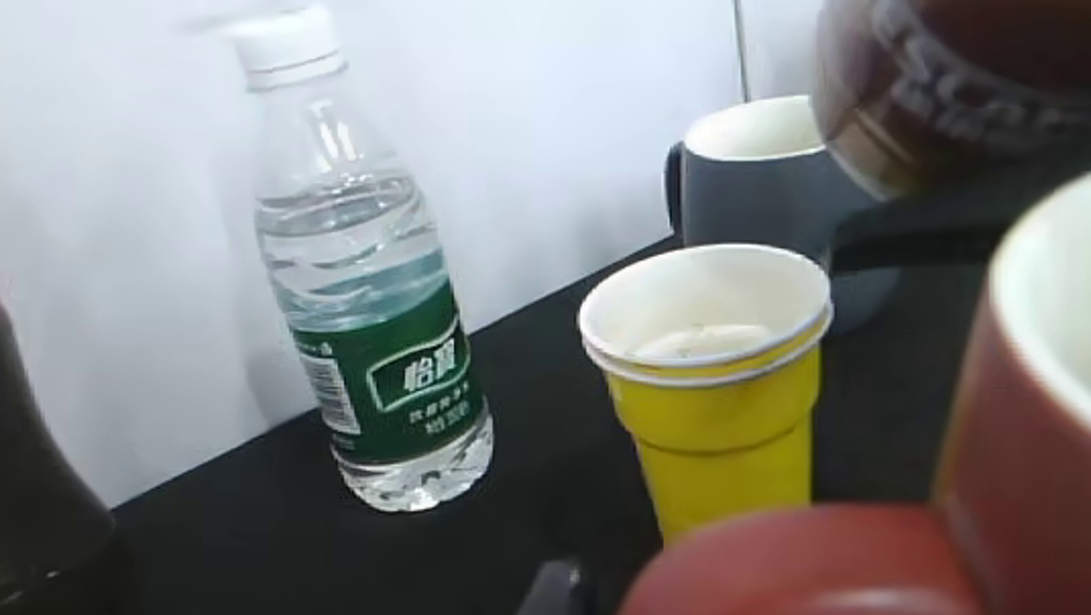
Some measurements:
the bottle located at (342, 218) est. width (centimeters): 5.7
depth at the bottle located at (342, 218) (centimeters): 32.5
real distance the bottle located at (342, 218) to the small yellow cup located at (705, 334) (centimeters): 12.3
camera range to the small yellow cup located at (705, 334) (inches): 12.5
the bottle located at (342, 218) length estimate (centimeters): 17.4
